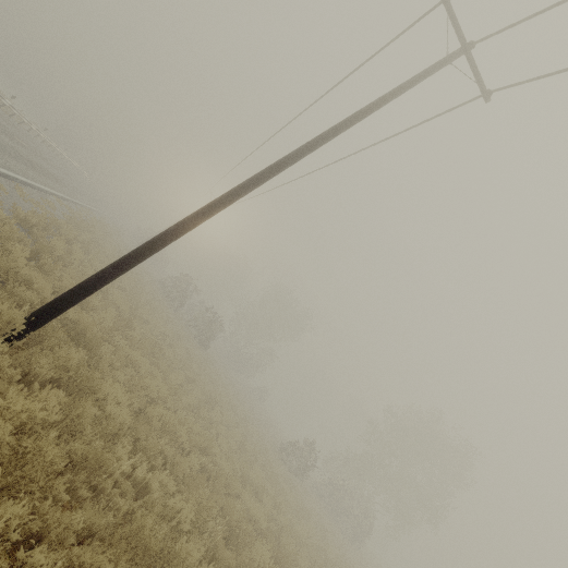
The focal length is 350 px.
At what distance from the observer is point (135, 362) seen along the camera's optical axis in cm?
1122

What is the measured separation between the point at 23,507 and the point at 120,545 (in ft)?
3.80

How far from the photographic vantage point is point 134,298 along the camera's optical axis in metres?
18.4

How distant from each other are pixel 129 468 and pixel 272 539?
19.9 ft

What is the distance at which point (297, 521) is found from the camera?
51.9ft

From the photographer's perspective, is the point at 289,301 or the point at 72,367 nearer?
the point at 72,367

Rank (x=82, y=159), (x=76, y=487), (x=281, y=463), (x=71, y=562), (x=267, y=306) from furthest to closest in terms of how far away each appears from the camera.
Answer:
(x=82, y=159) > (x=267, y=306) > (x=281, y=463) > (x=76, y=487) > (x=71, y=562)

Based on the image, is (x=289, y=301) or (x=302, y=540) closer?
(x=302, y=540)

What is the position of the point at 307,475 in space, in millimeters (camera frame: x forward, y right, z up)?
(26641, 1867, -14086)

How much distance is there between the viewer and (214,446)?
36.8 feet

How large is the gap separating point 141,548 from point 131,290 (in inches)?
643

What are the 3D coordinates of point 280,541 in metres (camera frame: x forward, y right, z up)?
(11.21, -0.05, -7.82)

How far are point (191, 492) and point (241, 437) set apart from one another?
9.47m

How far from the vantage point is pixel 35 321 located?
20.1 feet

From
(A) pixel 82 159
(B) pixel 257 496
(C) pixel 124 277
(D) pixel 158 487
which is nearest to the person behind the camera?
(D) pixel 158 487

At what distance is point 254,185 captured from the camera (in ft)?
23.2

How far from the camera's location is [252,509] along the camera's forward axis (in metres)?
10.6

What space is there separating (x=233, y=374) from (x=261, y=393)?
6601 millimetres

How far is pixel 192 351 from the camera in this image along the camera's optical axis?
77.2ft

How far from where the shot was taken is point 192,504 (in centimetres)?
744

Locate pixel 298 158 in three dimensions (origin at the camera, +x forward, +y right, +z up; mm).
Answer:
(7306, 316, 2694)

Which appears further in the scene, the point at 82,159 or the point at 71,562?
the point at 82,159
